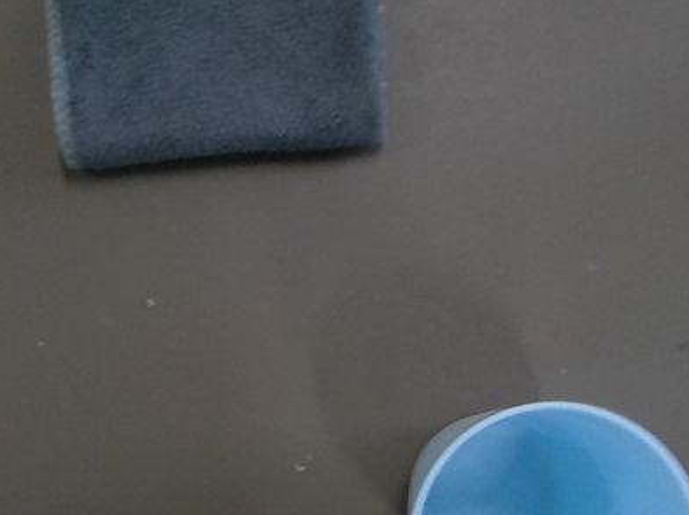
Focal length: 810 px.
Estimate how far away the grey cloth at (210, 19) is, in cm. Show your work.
Physical size ~ 12.4 cm
Endpoints: (47, 27), (376, 12)
Apparent size = sqrt((376 - 47)**2 + (27 - 12)**2) = 329 px
Depth = focal length * physical size / apparent size = 810 * 12.4 / 329 = 30.5 cm
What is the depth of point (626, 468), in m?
0.240
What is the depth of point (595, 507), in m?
0.267
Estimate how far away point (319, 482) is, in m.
0.301
